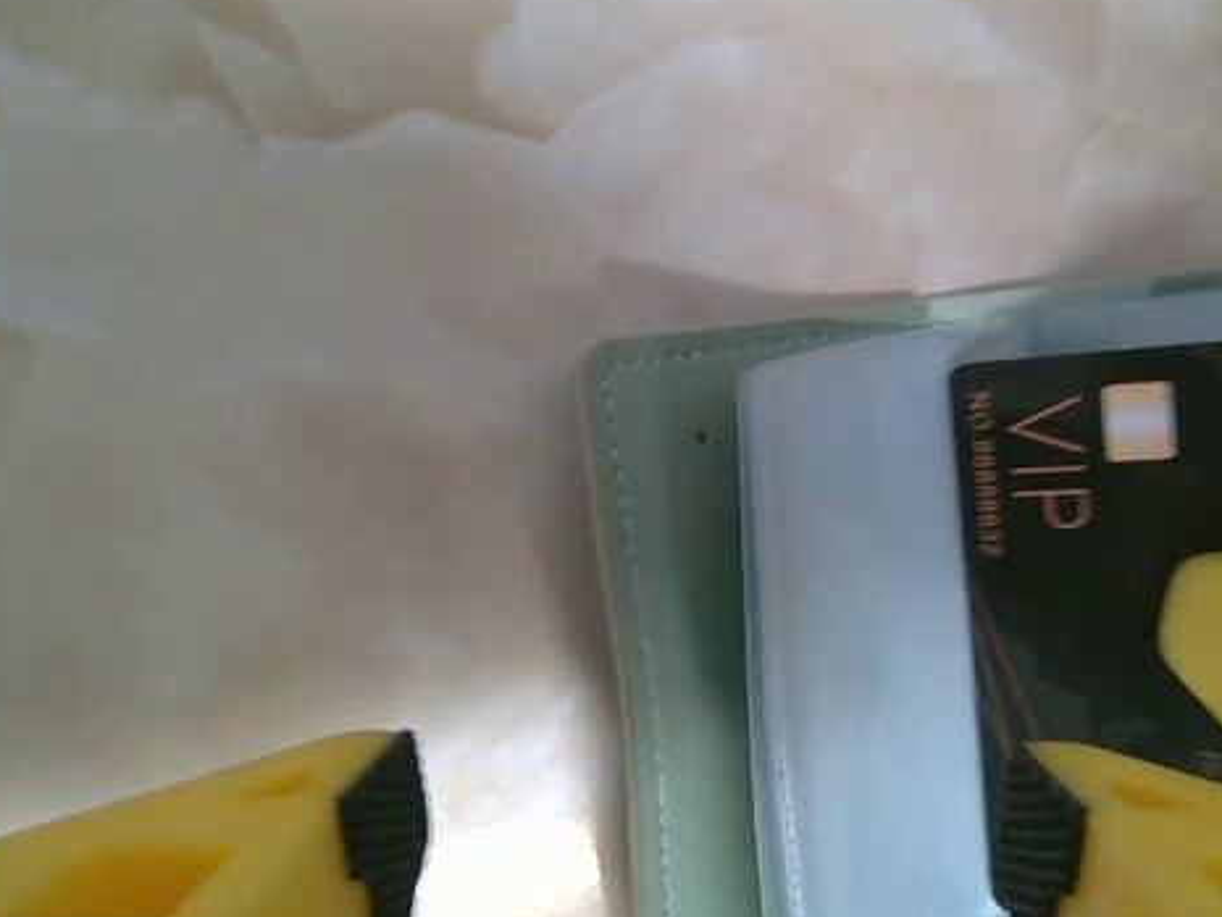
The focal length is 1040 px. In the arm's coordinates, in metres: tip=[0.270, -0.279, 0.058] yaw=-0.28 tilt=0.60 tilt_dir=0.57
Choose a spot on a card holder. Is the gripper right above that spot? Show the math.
Card holder: pixel (658, 692)
Spot straight below the gripper: (563, 660)
Error right in the picture ≈ 0.013 m
Error up in the picture ≈ -0.005 m
Picture right, in the arm's axes = (cos(yaw), sin(yaw)) = (cos(-0.28), sin(-0.28)) = (0.961, -0.276)
Picture up, in the arm's axes = (-sin(yaw), cos(yaw)) = (0.276, 0.961)
Move = error right × picture right + error up × picture up = 0.013 × (0.961, -0.276) + (-0.005) × (0.276, 0.961) = (0.011, -0.008) m
Goal = tip + move = (0.270, -0.279) + (0.011, -0.008) = (0.281, -0.287) m
Distance to move = √(0.011² + (-0.008)²) = 0.014 m
Lined up (within 0.02 m)? 0.014 < 0.02, so yes
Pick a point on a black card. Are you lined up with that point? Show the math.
Black card: pixel (1144, 534)
Spot straight below the gripper: (563, 660)
Error right in the picture ≈ 0.075 m
Error up in the picture ≈ 0.016 m
Picture right, in the arm's axes = (cos(yaw), sin(yaw)) = (cos(-0.28), sin(-0.28)) = (0.961, -0.276)
Picture up, in the arm's axes = (-sin(yaw), cos(yaw)) = (0.276, 0.961)
Move = error right × picture right + error up × picture up = 0.075 × (0.961, -0.276) + 0.016 × (0.276, 0.961) = (0.076, -0.005) m
Goal = tip + move = (0.270, -0.279) + (0.076, -0.005) = (0.346, -0.284) m
Distance to move = √(0.076² + (-0.005)²) = 0.076 m
Lined up (within 0.02 m)? 0.076 ≥ 0.02, so no
